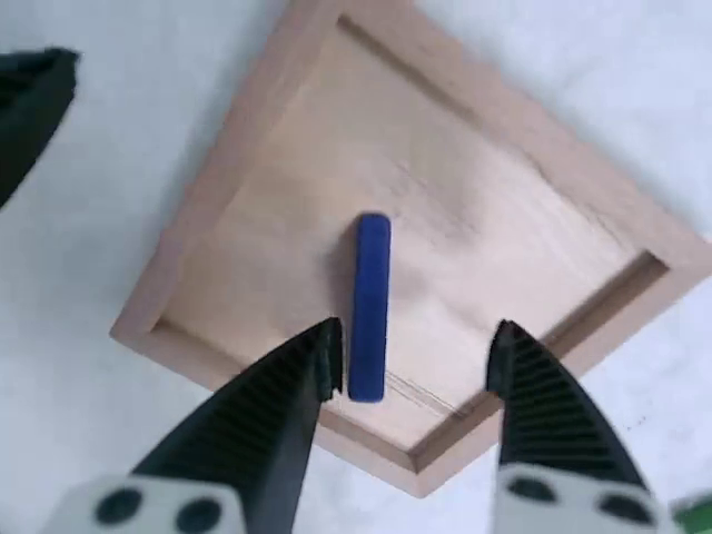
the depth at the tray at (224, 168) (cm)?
12.6 centimeters
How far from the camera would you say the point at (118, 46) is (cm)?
11.5 centimeters
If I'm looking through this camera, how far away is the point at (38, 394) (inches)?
6.7 inches
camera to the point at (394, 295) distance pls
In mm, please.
144 millimeters
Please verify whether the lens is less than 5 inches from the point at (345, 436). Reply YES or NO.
NO
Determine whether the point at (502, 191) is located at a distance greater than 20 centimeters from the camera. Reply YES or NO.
NO
